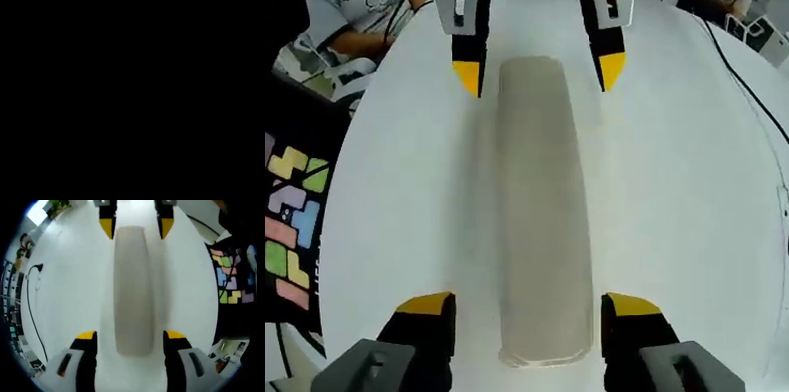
How far off is the spot at (x=528, y=39) from whoever took this picture? In cm, please. Estimated at 22.2 cm.
Roughly how far is the spot at (x=365, y=230) from the spot at (x=472, y=149) in the actual scene? In cm, please. Estimated: 12.0 cm.
So how far is the spot at (x=607, y=113) from the spot at (x=353, y=219)? In cm, please. Just about 25.5 cm.
What's the camera's distance to the spot at (x=383, y=242)? In cm, please. It's 15.7 cm away.
Report the depth value at the spot at (x=353, y=219). In cm, please. Approximately 16.2 cm.
